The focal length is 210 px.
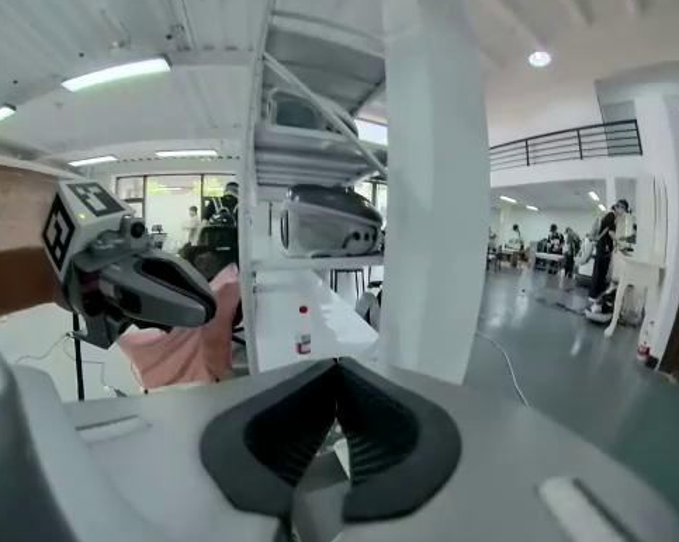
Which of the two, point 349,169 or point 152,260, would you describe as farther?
point 349,169

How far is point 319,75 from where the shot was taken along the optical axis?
2.576 ft

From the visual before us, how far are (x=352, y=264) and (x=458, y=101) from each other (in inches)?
24.47

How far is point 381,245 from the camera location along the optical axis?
2.735 ft

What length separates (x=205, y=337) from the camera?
993 millimetres

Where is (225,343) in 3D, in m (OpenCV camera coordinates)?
(-0.631, 0.408, 1.083)

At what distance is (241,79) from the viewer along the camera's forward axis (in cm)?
199.5

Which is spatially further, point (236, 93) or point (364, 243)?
point (236, 93)

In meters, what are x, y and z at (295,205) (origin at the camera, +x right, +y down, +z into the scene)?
(-0.150, -0.223, 0.698)

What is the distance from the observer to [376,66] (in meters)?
0.72

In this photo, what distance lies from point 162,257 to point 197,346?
105.5cm

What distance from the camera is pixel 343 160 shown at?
0.87 metres

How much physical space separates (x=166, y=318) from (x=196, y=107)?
4034mm

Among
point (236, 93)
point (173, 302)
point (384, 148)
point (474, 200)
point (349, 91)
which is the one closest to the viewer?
point (173, 302)

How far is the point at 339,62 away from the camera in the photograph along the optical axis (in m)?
0.70

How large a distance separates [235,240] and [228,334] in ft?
2.60

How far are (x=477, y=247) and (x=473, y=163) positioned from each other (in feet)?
0.80

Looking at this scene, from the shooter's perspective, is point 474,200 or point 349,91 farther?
point 349,91

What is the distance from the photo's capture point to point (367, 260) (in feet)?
2.56

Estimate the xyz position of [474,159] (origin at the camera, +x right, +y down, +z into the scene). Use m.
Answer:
(0.378, -0.309, 0.489)

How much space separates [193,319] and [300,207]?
1.952 ft

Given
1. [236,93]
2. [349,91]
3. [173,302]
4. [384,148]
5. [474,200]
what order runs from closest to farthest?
[173,302] < [474,200] < [384,148] < [349,91] < [236,93]

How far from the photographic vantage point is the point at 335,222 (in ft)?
2.38
